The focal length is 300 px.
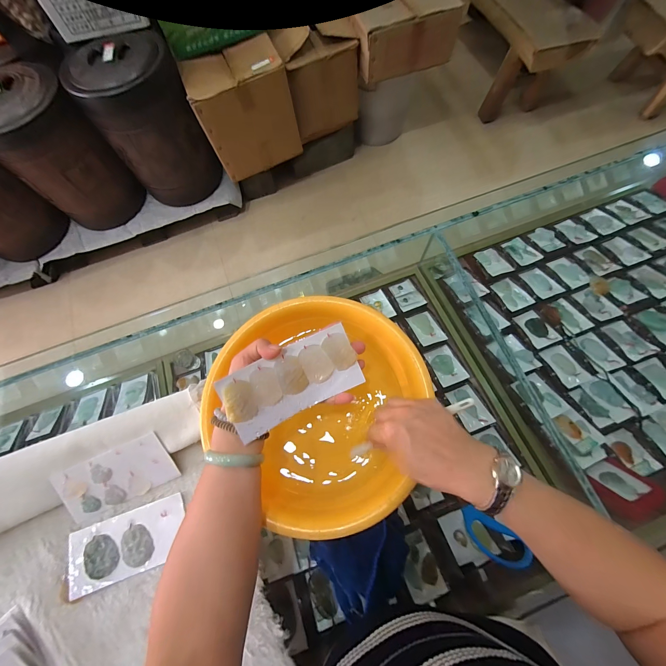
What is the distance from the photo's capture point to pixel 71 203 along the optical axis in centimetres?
134.6

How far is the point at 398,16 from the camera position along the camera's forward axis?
1132 millimetres

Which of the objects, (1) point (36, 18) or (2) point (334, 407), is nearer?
(2) point (334, 407)

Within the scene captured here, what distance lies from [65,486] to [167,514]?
0.138 m

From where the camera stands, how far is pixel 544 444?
1.647ft

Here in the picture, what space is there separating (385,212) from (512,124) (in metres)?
1.039

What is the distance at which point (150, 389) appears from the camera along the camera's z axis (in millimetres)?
586

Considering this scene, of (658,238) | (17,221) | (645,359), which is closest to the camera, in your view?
(645,359)

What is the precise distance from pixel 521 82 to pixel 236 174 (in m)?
1.648

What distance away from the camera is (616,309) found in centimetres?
57.2

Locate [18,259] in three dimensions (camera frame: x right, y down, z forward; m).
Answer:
(-1.479, -0.347, 1.397)

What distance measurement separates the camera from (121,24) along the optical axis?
1.118 m

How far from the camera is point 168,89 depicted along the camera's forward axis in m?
1.156

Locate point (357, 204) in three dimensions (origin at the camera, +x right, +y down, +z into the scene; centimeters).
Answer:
(13.5, -70.5, 163.1)

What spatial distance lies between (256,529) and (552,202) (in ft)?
2.841

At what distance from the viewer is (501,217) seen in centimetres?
68.8

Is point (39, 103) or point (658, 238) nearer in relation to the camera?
point (658, 238)

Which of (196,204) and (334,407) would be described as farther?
(196,204)

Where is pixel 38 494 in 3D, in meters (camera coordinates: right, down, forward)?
(-0.399, 0.219, 0.402)

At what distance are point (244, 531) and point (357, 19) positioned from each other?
165.8cm

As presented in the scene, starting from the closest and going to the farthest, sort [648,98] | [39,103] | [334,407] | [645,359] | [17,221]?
[334,407] → [645,359] → [39,103] → [17,221] → [648,98]

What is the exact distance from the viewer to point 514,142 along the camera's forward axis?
5.726 feet

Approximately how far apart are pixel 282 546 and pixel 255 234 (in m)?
1.504
